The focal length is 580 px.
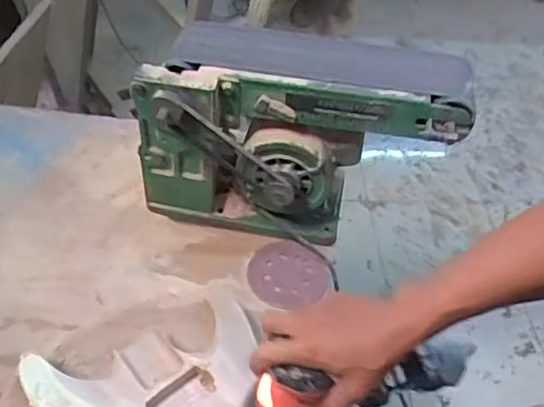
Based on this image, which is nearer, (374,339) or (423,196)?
(374,339)

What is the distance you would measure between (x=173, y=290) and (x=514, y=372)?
1.139 meters

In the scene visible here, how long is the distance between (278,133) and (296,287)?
0.230 meters

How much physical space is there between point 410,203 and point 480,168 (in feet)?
1.135

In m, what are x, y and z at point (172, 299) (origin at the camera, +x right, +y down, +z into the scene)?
(-0.142, 0.136, 0.821)

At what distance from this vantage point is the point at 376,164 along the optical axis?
200.1 cm

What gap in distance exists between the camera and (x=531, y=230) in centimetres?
48.3

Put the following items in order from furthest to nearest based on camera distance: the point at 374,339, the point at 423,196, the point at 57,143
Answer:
the point at 423,196 > the point at 57,143 > the point at 374,339

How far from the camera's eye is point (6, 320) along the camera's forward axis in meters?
0.781

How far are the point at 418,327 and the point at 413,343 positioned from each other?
1.6 cm

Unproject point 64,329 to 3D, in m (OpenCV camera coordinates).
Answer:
(-0.279, 0.170, 0.776)

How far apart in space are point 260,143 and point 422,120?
21.9cm

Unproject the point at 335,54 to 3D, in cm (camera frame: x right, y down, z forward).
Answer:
(8.7, -20.1, 78.0)

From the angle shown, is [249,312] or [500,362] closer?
[249,312]

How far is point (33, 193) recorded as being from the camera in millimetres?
925

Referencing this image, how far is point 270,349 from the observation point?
1.748 ft

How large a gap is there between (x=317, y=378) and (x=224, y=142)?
364 mm

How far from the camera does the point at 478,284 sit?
490 millimetres

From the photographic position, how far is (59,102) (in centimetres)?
216.2

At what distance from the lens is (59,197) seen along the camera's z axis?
93.2cm

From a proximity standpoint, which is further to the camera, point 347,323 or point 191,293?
point 191,293

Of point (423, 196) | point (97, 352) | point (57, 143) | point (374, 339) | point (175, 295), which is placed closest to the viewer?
point (374, 339)

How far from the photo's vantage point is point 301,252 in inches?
35.32
